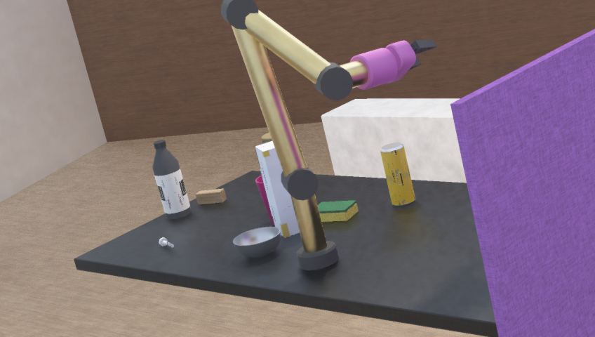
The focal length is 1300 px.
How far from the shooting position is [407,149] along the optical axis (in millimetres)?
4314

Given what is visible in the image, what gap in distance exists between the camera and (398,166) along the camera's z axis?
284.0 cm

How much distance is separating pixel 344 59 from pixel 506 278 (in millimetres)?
4965

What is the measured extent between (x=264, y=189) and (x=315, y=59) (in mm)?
557

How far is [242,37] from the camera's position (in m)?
2.49

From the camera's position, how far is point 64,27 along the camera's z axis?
777.3 cm

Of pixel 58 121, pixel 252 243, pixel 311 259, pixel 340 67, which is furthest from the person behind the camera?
pixel 58 121

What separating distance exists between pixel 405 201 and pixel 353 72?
19.84 inches

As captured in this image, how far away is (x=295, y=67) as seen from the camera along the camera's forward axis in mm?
2449

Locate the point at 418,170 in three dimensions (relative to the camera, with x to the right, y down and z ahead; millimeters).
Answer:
(400, 6, 4313)

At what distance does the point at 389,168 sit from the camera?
284.5 centimetres

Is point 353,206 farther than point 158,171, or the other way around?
point 158,171

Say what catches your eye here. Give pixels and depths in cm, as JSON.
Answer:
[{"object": "sponge", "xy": [337, 210], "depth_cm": 286.1}, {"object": "block", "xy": [210, 196], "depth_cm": 322.9}]

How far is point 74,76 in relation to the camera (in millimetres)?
7815

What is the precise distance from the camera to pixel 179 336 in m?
4.70

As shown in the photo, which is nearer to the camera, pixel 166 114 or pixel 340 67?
pixel 340 67

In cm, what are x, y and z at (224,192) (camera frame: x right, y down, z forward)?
(-18.0, 5.8, 323.7)

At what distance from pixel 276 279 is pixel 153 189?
164.26 inches
